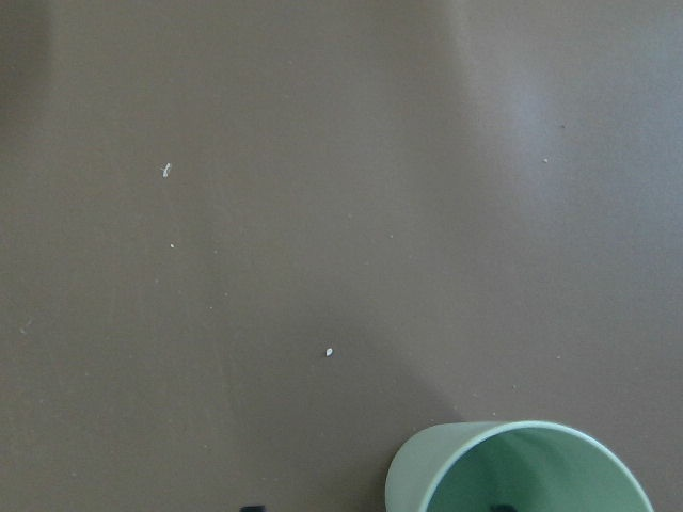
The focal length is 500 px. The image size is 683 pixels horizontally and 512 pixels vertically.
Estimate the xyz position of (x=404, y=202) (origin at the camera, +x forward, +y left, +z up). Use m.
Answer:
(0.243, -0.031, 0.028)

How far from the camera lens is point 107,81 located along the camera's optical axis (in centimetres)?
23.6

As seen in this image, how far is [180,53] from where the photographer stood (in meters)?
0.244

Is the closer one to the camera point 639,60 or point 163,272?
point 163,272

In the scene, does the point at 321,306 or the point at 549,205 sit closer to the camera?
the point at 321,306

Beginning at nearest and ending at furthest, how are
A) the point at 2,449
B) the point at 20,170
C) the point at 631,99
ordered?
the point at 2,449 < the point at 20,170 < the point at 631,99

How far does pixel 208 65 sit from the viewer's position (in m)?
0.245

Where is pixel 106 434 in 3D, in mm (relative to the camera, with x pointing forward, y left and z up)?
(205, 97, -73)

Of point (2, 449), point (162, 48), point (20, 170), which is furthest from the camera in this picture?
point (162, 48)

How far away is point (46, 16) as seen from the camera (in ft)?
0.785

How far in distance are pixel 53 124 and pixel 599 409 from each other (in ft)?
0.944

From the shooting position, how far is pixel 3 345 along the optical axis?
0.207m

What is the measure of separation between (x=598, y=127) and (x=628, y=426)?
0.154 metres

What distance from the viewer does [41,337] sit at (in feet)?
0.686

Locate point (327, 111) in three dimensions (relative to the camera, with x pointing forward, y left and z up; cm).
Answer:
(24.8, 0.7, 7.4)

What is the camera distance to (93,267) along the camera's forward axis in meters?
0.218

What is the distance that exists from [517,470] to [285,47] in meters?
0.229

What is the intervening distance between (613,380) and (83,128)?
27.7cm

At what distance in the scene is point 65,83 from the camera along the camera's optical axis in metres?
0.233

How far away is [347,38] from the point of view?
25.8cm

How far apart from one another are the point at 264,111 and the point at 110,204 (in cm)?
8.4

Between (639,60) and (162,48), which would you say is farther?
(639,60)

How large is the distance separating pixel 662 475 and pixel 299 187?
8.60 inches
